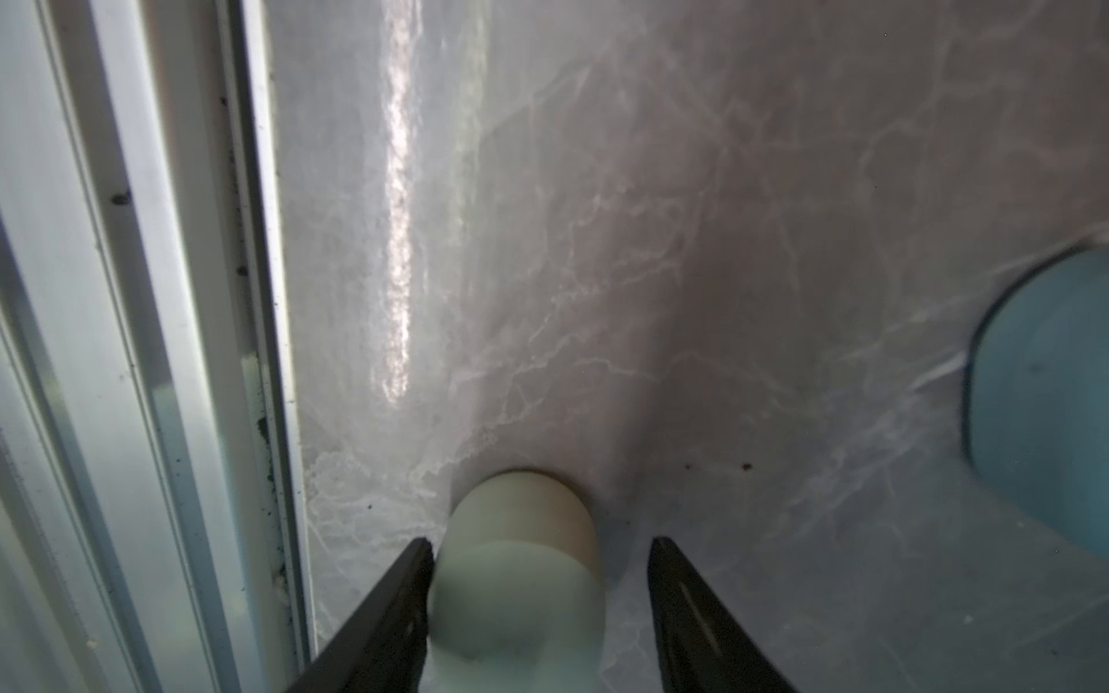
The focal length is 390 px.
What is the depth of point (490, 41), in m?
0.069
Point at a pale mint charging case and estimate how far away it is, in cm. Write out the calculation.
Position in the image: (516, 576)
Endpoints: (431, 581), (603, 581)
Apparent size = 603 - 431 = 172 px
True size ≈ 3.6 cm
Distance = focal length × true size / apparent size = 390 × 3.6 / 172 = 8.2 cm
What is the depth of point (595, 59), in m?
0.069
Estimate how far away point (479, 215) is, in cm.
7.9
